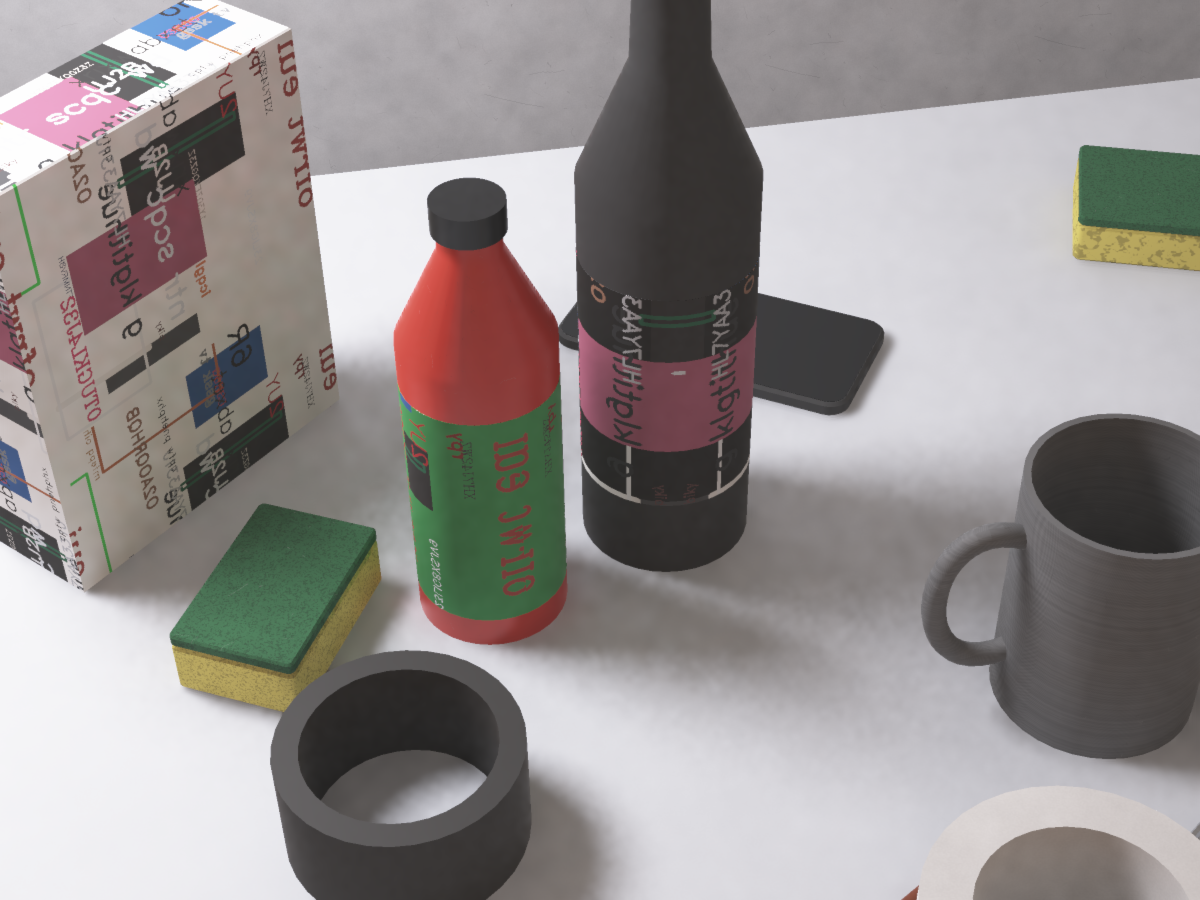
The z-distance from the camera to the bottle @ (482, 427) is 75.0 centimeters.
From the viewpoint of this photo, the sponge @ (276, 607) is 80.3 centimeters away.
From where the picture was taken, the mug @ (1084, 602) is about 72.7 centimeters away.
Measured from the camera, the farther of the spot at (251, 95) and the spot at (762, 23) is the spot at (762, 23).
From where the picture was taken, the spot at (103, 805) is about 76.5 centimeters away.
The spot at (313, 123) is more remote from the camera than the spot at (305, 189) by 54.4 centimeters.
